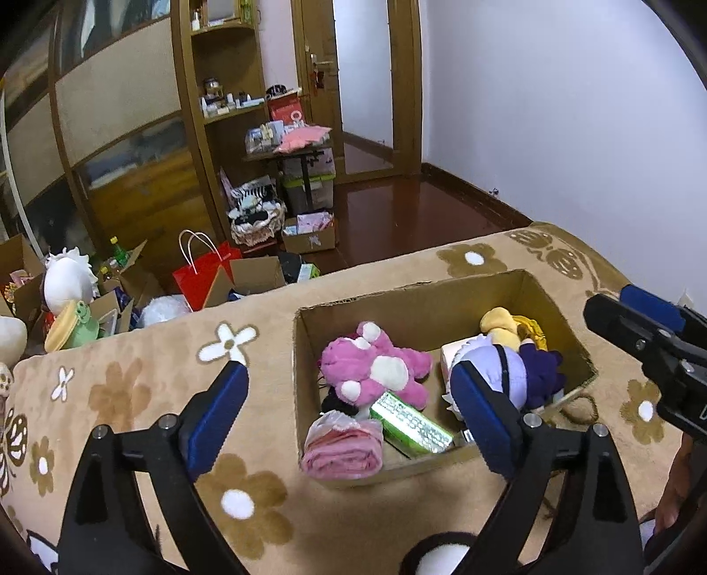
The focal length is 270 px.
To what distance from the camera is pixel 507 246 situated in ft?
1.478

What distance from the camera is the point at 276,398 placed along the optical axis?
286 millimetres

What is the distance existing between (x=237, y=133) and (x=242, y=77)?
30.8cm

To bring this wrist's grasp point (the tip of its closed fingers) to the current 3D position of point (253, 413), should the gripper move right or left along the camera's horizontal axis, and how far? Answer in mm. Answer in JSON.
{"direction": "left", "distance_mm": 109}

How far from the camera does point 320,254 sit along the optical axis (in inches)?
49.91

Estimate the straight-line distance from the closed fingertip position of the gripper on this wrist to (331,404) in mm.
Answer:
129

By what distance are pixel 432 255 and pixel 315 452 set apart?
1.269 ft

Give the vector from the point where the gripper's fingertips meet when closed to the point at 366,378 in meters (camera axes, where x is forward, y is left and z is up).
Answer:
(0.100, -0.015, -0.043)

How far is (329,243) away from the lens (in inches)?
48.64

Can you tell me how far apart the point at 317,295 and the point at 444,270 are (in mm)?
203

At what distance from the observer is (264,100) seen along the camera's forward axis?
1.019 m

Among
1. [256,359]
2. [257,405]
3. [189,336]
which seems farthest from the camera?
[189,336]

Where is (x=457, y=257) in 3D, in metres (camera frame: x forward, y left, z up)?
(0.434, -0.181, 0.054)

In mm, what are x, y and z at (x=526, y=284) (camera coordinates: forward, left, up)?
(247, -188, 5)

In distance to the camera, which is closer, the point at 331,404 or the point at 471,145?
the point at 331,404

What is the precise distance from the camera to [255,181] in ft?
4.259

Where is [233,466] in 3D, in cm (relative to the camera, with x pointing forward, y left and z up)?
(22.2, 12.1, -18.5)

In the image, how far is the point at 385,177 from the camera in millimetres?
2015

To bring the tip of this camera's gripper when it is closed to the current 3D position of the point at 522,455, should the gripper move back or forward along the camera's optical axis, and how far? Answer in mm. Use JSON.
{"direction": "back", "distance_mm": 74}

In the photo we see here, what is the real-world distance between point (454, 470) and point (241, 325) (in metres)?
0.330

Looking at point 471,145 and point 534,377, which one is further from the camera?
point 471,145

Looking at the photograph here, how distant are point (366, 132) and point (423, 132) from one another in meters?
0.514

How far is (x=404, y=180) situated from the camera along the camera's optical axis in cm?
200.4

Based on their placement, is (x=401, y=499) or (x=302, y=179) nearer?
(x=401, y=499)

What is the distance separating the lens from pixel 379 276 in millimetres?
430

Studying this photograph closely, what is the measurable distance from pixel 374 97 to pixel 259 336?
6.243ft

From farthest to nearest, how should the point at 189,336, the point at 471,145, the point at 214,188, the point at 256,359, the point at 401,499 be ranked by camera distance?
the point at 471,145 > the point at 214,188 > the point at 189,336 > the point at 256,359 > the point at 401,499
